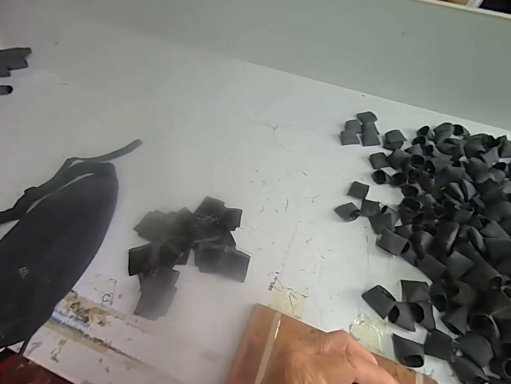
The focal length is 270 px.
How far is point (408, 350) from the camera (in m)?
0.394
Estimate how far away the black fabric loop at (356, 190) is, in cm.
58.1
